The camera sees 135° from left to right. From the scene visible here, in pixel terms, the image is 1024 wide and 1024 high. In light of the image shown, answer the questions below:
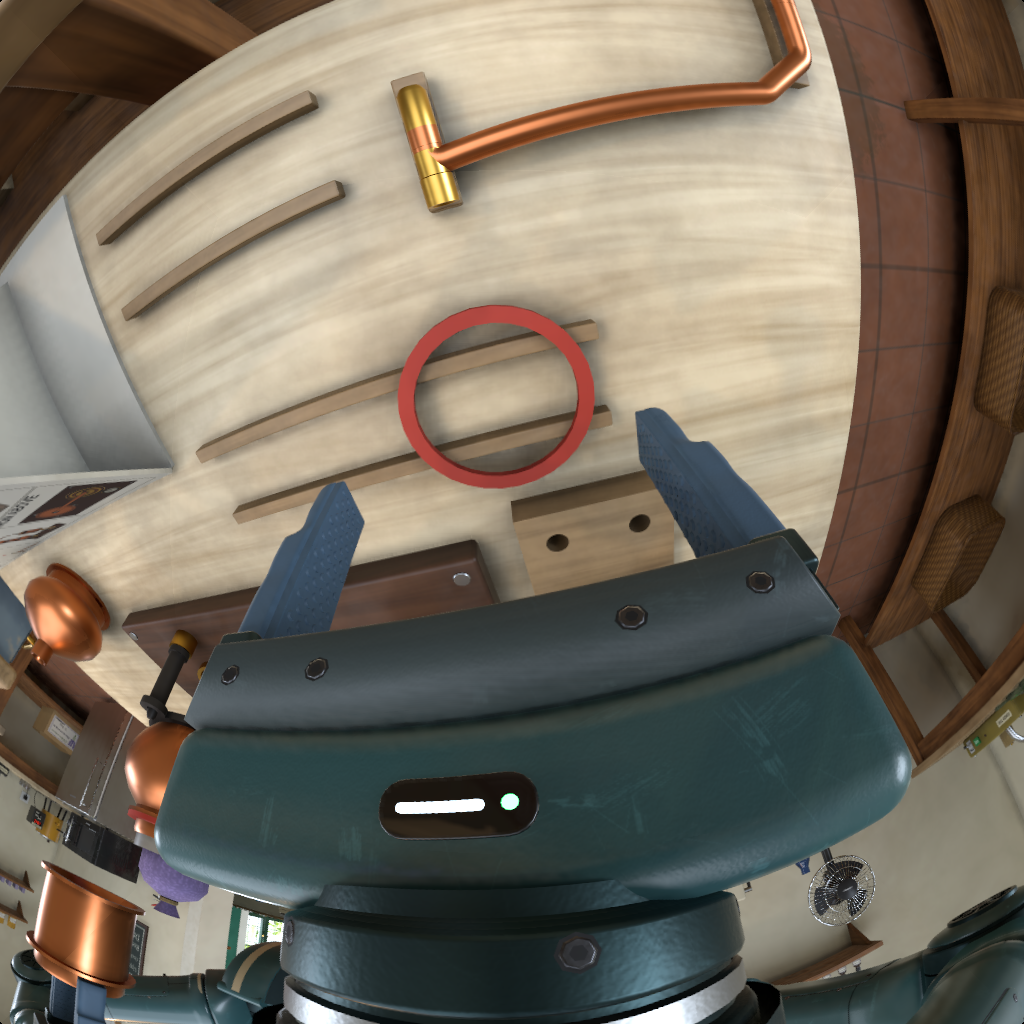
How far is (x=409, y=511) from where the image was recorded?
0.786ft

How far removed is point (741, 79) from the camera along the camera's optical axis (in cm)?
10.9

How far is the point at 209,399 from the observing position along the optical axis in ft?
0.62

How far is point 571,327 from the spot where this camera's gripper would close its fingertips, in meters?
0.08

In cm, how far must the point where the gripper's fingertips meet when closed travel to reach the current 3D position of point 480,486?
6.5

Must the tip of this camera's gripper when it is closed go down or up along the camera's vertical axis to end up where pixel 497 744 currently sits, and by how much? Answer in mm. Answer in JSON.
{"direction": "down", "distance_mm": 43}

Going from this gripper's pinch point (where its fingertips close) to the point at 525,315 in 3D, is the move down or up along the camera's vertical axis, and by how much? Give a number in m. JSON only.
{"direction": "up", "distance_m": 0.067}

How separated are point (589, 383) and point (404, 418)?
3.37 inches

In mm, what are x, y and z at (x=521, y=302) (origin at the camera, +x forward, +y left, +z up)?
(178, -4, 93)

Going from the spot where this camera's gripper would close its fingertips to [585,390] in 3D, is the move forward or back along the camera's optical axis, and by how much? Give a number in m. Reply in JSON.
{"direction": "forward", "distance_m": 0.038}

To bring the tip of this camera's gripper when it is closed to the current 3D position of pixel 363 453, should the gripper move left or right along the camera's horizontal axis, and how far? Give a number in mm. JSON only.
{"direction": "left", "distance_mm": 70}

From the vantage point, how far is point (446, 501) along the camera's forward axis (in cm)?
23.7

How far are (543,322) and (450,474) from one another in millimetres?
85

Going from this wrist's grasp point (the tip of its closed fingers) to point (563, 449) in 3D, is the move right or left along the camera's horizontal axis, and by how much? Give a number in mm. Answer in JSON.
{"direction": "right", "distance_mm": 32}

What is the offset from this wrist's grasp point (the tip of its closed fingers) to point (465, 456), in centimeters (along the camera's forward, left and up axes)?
(5.9, 1.5, 1.2)

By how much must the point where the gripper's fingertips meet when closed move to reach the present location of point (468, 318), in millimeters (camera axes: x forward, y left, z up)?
(17, 11, 65)

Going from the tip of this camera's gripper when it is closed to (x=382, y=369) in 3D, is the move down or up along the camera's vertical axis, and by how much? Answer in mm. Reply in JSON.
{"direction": "up", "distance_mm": 52}

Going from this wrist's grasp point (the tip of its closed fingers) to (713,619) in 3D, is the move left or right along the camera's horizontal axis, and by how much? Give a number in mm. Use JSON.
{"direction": "right", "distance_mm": 35}

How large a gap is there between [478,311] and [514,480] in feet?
0.28

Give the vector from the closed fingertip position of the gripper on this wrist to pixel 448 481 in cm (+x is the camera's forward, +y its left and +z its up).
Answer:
(7.8, 2.6, 0.1)
